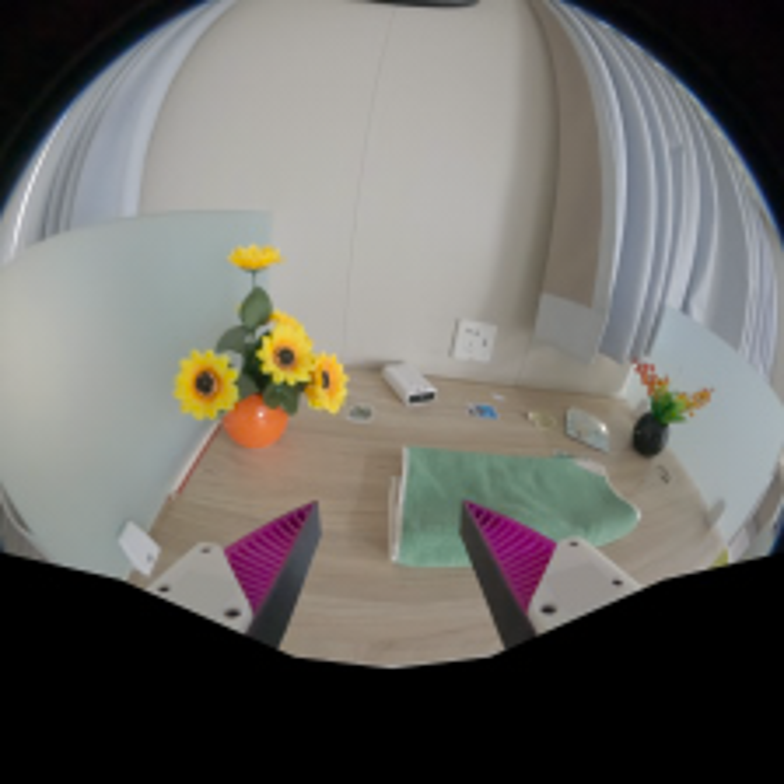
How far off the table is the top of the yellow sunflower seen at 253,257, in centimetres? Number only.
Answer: 27.4
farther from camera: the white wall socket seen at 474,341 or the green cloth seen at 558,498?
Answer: white wall socket
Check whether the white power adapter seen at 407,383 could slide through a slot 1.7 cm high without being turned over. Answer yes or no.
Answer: No.
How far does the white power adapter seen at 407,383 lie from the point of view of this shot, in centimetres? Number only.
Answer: 58.2
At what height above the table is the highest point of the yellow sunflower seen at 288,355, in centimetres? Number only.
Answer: 19.3
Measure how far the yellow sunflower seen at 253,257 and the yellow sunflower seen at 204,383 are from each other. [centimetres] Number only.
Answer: 14.0
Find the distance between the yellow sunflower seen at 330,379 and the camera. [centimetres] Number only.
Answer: 35.9
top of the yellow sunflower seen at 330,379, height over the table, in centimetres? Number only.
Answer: 15.2
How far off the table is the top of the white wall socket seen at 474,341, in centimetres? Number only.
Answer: 13.3
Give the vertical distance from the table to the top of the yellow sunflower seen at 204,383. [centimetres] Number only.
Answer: 17.8
